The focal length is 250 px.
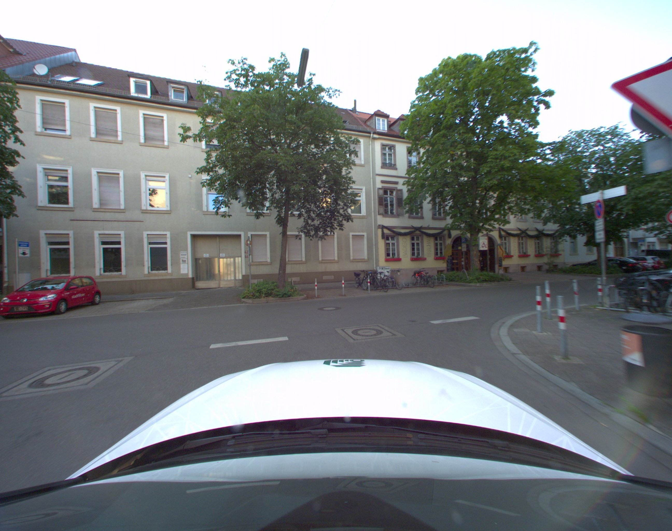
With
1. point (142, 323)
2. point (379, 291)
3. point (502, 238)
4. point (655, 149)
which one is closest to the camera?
point (655, 149)

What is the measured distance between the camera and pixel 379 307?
8654mm

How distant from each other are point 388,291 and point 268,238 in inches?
371

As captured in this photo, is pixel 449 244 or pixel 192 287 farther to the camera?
pixel 449 244

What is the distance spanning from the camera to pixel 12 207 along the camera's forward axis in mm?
9851

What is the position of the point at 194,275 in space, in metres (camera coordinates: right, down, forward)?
(-9.88, 0.75, 17.01)

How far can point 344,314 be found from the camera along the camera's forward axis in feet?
25.1

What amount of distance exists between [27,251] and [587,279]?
32694mm

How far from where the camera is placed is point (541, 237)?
88.1ft

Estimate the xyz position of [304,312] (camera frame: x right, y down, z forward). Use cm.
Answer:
(-119, 157, 829)

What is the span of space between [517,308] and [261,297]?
9960mm

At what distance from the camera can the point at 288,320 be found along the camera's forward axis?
22.9 ft

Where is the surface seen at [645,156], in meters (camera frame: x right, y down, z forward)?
(3.11, -1.08, 2.56)

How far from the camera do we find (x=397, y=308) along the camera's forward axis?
8.28 meters

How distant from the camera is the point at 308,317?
7.47 meters

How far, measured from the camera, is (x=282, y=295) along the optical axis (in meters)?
11.9

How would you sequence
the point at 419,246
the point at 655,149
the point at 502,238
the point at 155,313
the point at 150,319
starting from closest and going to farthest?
the point at 655,149 → the point at 150,319 → the point at 155,313 → the point at 419,246 → the point at 502,238

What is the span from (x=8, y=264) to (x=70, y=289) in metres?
7.62

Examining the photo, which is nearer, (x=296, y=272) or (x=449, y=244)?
(x=296, y=272)

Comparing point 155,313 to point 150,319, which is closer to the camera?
point 150,319

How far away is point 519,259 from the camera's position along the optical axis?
25471mm

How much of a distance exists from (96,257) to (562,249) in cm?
4087

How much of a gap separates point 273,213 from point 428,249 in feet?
43.9
